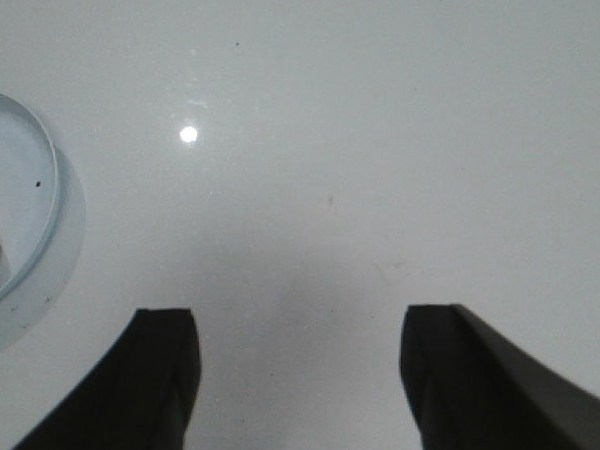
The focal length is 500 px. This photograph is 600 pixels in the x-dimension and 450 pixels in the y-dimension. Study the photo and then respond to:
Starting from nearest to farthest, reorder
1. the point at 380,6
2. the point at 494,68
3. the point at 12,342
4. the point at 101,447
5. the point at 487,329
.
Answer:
1. the point at 101,447
2. the point at 487,329
3. the point at 12,342
4. the point at 494,68
5. the point at 380,6

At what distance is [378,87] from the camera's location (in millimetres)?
373

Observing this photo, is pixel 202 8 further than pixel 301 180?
Yes

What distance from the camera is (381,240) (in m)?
0.336

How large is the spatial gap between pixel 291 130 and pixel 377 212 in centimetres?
8.8

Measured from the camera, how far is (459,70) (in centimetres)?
37.3

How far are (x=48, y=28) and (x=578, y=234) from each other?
16.92 inches

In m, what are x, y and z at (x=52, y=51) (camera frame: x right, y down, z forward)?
(-0.201, -0.141, 0.402)

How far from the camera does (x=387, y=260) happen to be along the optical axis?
1.089ft

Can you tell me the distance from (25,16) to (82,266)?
0.762 feet

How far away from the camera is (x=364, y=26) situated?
1.282ft

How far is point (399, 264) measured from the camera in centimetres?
33.0

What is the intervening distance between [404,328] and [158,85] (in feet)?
1.092

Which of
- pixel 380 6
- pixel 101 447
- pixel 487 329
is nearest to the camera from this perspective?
pixel 101 447

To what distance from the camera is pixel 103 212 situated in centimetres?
35.4

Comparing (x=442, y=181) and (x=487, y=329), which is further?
(x=442, y=181)

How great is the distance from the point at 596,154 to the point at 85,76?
37.9cm

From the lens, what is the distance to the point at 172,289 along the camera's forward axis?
334 mm

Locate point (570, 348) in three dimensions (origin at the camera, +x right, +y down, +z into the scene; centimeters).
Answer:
(16.2, 7.3, 30.9)

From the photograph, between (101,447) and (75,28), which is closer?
(101,447)

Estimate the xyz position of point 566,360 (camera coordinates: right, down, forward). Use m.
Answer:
(0.158, 0.080, 0.307)

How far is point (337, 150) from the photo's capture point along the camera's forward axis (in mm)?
358

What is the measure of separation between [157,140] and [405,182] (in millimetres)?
183
